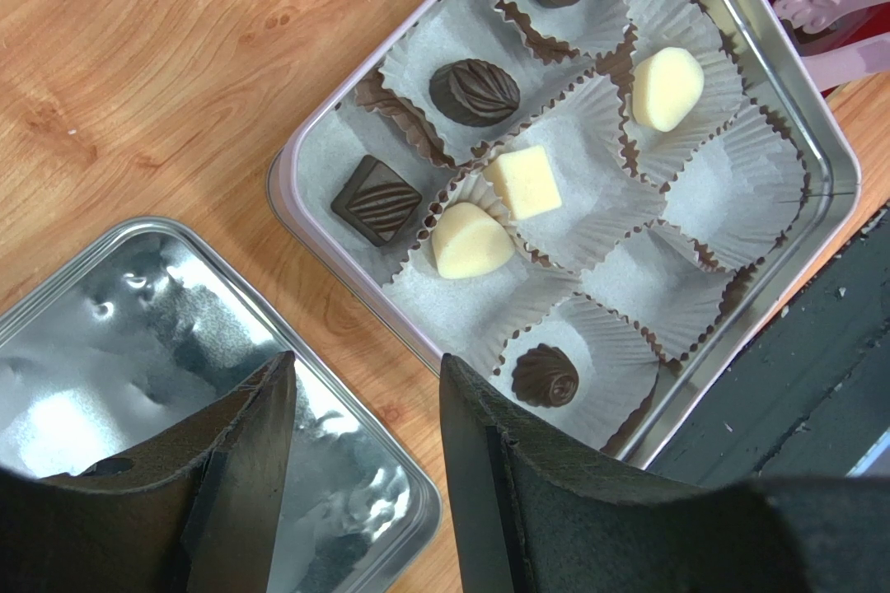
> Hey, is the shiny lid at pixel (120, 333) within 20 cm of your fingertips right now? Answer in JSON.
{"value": true}
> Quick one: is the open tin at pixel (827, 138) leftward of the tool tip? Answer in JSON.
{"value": false}
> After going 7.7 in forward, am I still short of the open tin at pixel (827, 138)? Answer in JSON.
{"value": false}
